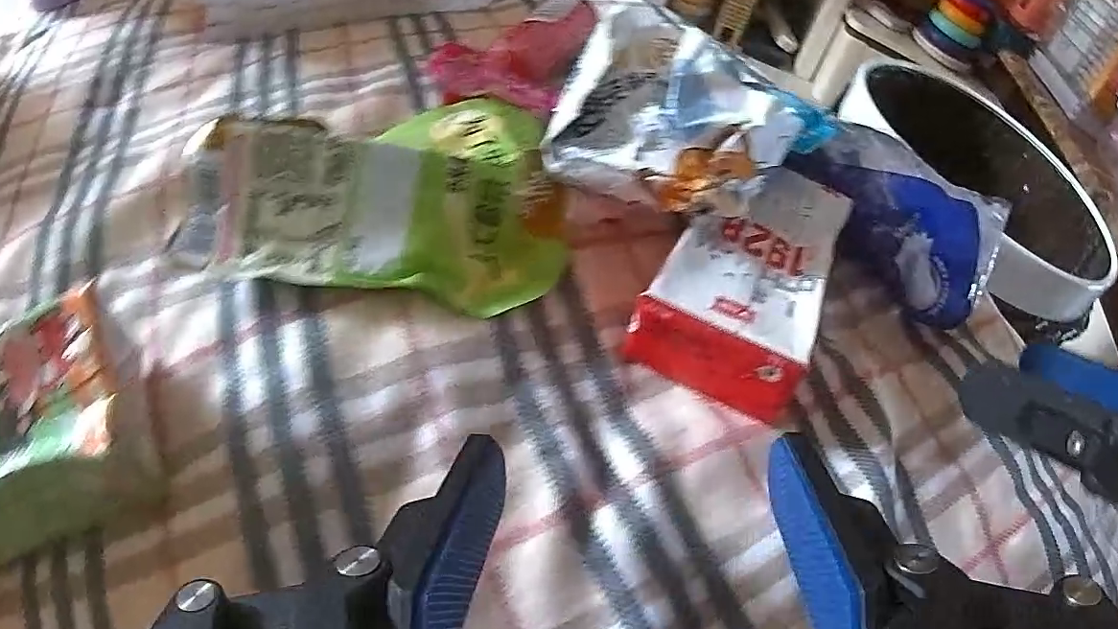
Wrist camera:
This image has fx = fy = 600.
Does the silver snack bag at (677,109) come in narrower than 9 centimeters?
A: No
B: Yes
B

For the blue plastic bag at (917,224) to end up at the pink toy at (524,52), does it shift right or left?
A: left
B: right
A

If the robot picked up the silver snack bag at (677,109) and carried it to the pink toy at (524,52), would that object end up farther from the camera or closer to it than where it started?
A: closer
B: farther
B

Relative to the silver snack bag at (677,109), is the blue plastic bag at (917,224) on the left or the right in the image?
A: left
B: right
B

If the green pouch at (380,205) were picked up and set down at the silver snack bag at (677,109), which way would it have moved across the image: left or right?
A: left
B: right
B

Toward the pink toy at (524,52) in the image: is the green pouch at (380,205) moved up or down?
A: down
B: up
B

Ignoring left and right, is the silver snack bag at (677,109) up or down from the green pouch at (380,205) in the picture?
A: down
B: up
B

